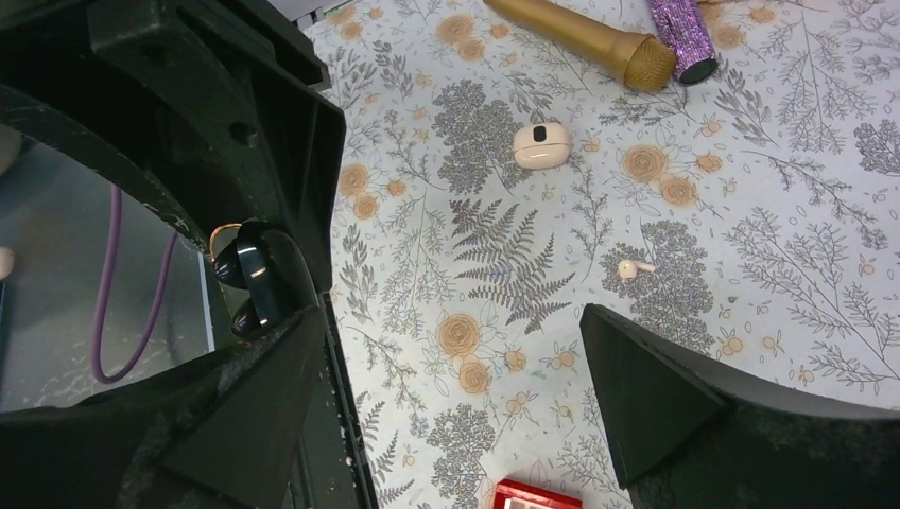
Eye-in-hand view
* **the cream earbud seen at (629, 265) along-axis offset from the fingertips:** 16.6 cm.
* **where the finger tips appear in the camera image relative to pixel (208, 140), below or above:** Below.
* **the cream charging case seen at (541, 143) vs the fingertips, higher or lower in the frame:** Higher.
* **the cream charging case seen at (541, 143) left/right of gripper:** Right.
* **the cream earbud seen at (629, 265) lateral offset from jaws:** 15.1 cm right.
